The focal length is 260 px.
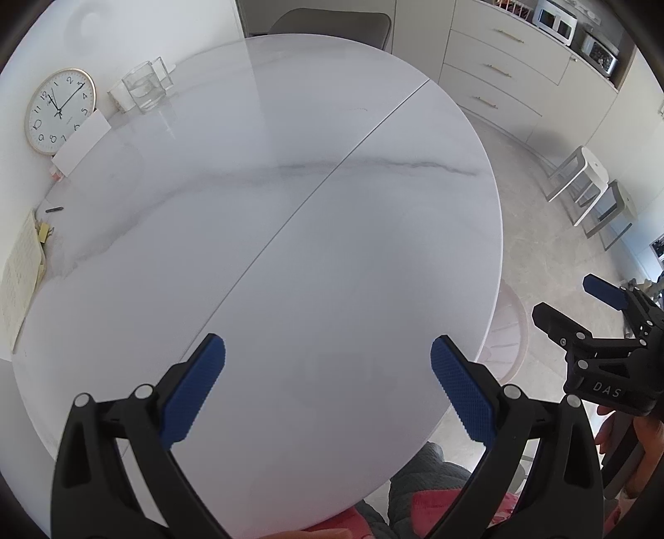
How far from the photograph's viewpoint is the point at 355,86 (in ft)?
1.245

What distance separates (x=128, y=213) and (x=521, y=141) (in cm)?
222.7

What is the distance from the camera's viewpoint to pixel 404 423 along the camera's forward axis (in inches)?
7.64

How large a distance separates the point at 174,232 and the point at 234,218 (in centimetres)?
8.5

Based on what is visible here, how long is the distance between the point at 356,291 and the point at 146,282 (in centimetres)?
24.8

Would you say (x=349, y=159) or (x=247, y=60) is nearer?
(x=349, y=159)

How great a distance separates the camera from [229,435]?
0.195m

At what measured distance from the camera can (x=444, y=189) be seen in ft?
0.928

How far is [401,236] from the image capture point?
0.856 feet

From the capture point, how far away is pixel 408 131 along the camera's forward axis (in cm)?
32.5

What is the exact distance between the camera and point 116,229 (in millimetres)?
292

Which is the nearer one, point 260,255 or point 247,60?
point 260,255

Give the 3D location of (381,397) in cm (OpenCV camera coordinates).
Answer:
(4.9, 11.4, 20.5)

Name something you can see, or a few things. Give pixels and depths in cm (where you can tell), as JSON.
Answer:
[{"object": "white marble table", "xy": [290, 207], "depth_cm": 28.0}, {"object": "white card", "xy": [80, 143]}, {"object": "round wall clock", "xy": [60, 110]}, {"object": "glass container", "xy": [143, 87]}]

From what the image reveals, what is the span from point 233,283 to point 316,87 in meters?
0.383

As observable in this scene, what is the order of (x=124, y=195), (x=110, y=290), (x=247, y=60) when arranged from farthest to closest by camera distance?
1. (x=247, y=60)
2. (x=124, y=195)
3. (x=110, y=290)

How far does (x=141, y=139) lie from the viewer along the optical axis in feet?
1.237

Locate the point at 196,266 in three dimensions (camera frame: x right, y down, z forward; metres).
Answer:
(-0.145, -0.005, 0.260)
